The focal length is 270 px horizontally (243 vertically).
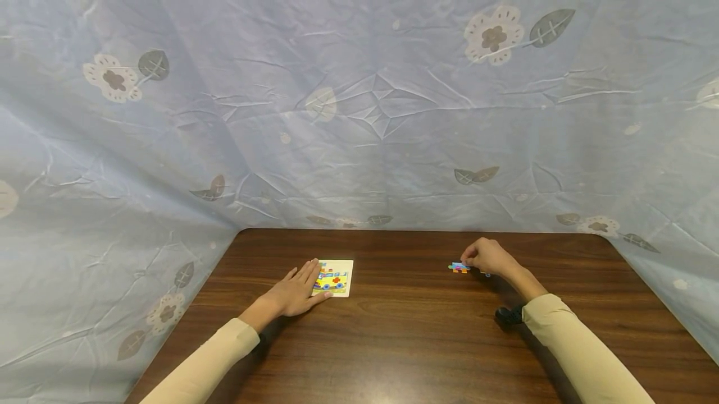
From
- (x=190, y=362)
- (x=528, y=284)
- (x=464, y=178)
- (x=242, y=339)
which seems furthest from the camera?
(x=464, y=178)

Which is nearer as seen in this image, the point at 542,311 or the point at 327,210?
the point at 542,311

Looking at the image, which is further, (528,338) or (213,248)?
(213,248)

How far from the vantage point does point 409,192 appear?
0.636 meters

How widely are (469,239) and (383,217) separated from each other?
0.240 metres

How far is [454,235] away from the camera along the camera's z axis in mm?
742

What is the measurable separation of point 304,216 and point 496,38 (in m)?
0.586

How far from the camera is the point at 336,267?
2.223 feet

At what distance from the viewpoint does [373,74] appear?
43.8 centimetres

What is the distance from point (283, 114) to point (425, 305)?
0.522 meters

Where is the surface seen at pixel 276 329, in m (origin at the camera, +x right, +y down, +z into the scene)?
(-0.171, 0.292, 0.555)

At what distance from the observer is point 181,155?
56.3cm

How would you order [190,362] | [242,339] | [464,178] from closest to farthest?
[190,362], [242,339], [464,178]

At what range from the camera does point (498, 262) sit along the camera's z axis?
53.6 cm

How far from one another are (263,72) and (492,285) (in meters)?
0.662

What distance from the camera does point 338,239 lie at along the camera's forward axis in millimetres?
775

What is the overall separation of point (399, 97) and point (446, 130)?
114 millimetres

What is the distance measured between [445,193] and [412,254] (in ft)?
0.646

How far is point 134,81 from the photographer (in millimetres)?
462

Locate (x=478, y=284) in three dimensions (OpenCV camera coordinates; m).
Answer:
(0.269, 0.209, 0.610)

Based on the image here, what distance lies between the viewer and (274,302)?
0.517 m

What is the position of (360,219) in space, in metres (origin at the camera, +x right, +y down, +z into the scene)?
(0.001, 0.056, 0.735)

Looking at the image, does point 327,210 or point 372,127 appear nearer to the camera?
point 372,127
